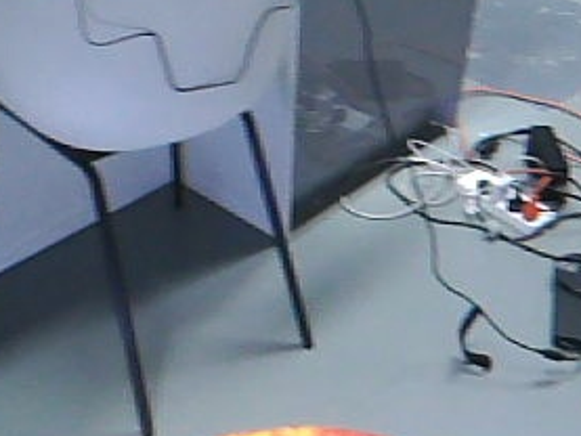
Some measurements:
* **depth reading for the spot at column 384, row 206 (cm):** 224
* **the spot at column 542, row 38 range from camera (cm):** 293
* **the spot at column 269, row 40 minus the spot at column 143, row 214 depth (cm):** -67
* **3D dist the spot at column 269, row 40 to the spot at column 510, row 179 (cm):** 92
